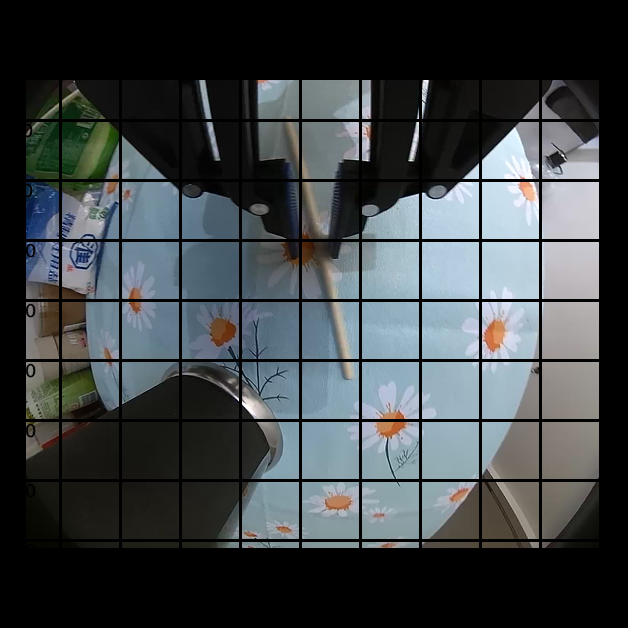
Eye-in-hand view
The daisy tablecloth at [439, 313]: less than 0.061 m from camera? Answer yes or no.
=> no
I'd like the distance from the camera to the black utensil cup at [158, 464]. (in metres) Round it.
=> The z-distance from the camera to the black utensil cup at [158, 464] is 0.06 m.
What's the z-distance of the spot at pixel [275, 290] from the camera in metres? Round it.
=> In camera coordinates, the spot at pixel [275, 290] has a depth of 0.14 m.
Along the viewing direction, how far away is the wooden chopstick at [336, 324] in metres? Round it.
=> Along the camera's viewing axis, the wooden chopstick at [336, 324] is 0.13 m out.
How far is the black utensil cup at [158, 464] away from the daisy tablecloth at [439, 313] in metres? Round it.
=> As the crow flies, the black utensil cup at [158, 464] to the daisy tablecloth at [439, 313] is 0.17 m.
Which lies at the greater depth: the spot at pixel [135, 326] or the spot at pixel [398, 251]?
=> Of the spot at pixel [135, 326] and the spot at pixel [398, 251], the camera is farther from the spot at pixel [135, 326].
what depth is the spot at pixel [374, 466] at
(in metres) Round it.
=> The range from the camera to the spot at pixel [374, 466] is 0.14 m.
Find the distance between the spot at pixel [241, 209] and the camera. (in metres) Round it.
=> The z-distance from the camera to the spot at pixel [241, 209] is 0.13 m.
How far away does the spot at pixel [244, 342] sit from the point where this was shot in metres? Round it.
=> Along the camera's viewing axis, the spot at pixel [244, 342] is 0.14 m out.
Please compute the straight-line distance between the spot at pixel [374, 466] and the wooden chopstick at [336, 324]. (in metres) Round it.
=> The segment joining the spot at pixel [374, 466] and the wooden chopstick at [336, 324] has a length of 0.12 m.
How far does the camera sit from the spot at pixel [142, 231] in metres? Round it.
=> The spot at pixel [142, 231] appears at a camera distance of 0.15 m.
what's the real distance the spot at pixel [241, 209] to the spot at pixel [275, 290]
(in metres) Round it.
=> The spot at pixel [241, 209] and the spot at pixel [275, 290] are 0.06 m apart.
